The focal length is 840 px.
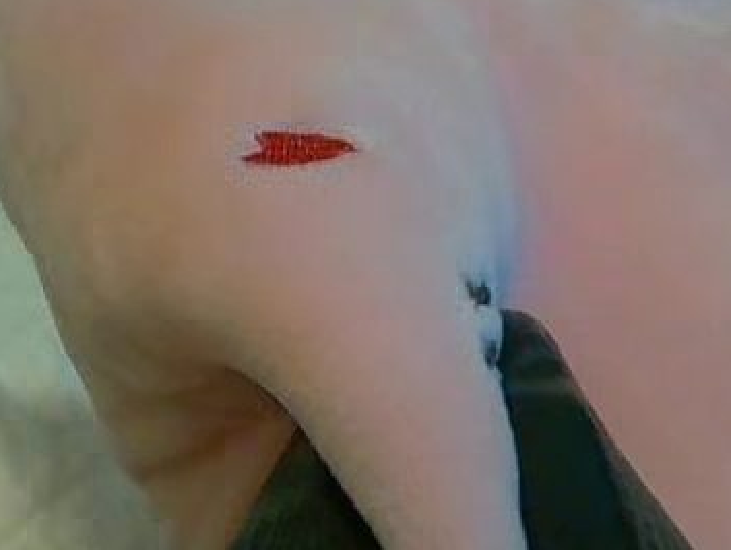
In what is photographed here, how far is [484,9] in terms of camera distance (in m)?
0.170

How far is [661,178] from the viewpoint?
153mm

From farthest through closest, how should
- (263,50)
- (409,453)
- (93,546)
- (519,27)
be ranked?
(93,546)
(519,27)
(263,50)
(409,453)

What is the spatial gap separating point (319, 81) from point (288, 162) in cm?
2.0

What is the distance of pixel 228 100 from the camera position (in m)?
0.091

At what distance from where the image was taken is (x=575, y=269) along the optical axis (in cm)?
12.7

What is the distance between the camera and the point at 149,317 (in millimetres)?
80

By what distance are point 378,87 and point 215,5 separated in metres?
0.037

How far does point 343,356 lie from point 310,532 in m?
0.013

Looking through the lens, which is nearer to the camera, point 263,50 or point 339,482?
point 339,482

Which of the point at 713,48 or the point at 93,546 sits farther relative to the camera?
the point at 93,546

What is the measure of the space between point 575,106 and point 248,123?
8.9 centimetres

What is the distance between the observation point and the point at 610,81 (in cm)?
16.9

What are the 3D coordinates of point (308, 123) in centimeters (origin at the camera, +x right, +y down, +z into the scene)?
(-0.6, -1.5, 8.6)

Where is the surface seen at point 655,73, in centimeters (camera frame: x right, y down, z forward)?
(6.1, -4.3, 17.8)

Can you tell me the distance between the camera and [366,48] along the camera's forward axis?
0.378ft

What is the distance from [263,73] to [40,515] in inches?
13.64

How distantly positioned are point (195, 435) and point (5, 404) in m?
0.390

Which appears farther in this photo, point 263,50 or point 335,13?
point 335,13

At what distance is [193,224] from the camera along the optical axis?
7.6 centimetres

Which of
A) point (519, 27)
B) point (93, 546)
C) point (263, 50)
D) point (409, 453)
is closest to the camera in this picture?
point (409, 453)

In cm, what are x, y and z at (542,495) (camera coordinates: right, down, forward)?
(1.3, 1.6, 6.2)

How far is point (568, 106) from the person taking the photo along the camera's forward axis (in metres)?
0.156
